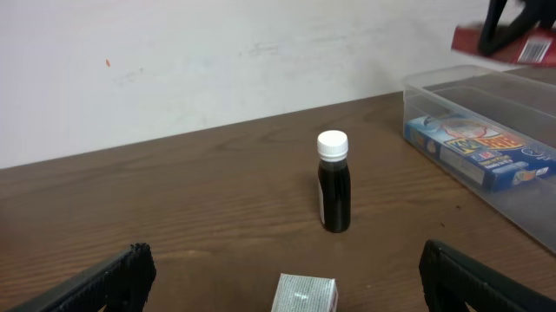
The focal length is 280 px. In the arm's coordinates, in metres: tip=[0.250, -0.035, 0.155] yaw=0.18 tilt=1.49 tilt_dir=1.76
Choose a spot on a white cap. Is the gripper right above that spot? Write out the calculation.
White cap: at (333, 139)
Going straight down, the gripper lands: below the image
Error right in the image: about 0.045 m
Error up in the image: about 0.182 m
Image right, in the arm's axes = (cos(yaw), sin(yaw)) = (cos(0.18), sin(0.18)) = (0.984, 0.179)
Image up, in the arm's axes = (-sin(yaw), cos(yaw)) = (-0.179, 0.984)
Move = error right * image right + error up * image up = 0.045 * (0.984, 0.179) + 0.182 * (-0.179, 0.984) = (0.012, 0.187) m
New position = tip + move = (0.250, -0.035) + (0.012, 0.187) = (0.262, 0.152) m
Distance to move = sqrt(0.012^2 + 0.187^2) = 0.187 m
Lined up (within 0.02 m)? 0.187 >= 0.02, so no
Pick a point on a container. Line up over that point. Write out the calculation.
Container: at (473, 137)
Going straight down, the gripper lands: below the image
Error right in the image: about 0.211 m
Error up in the image: about 0.222 m
Image right, in the arm's axes = (cos(yaw), sin(yaw)) = (cos(0.18), sin(0.18)) = (0.984, 0.179)
Image up, in the arm's axes = (-sin(yaw), cos(yaw)) = (-0.179, 0.984)
Move = error right * image right + error up * image up = 0.211 * (0.984, 0.179) + 0.222 * (-0.179, 0.984) = (0.168, 0.256) m
New position = tip + move = (0.250, -0.035) + (0.168, 0.256) = (0.418, 0.221) m
Distance to move = sqrt(0.168^2 + 0.256^2) = 0.306 m
Lined up before the move (within 0.02 m)? 0.306 >= 0.02, so no
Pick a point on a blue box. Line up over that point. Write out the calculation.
Blue box: at (500, 163)
Going straight down, the gripper lands: below the image
Error right in the image: about 0.217 m
Error up in the image: about 0.181 m
Image right, in the arm's axes = (cos(yaw), sin(yaw)) = (cos(0.18), sin(0.18)) = (0.984, 0.179)
Image up, in the arm's axes = (-sin(yaw), cos(yaw)) = (-0.179, 0.984)
Move = error right * image right + error up * image up = 0.217 * (0.984, 0.179) + 0.181 * (-0.179, 0.984) = (0.181, 0.217) m
New position = tip + move = (0.250, -0.035) + (0.181, 0.217) = (0.431, 0.182) m
Distance to move = sqrt(0.181^2 + 0.217^2) = 0.283 m
Lined up before the move (within 0.02 m)? 0.283 >= 0.02, so no
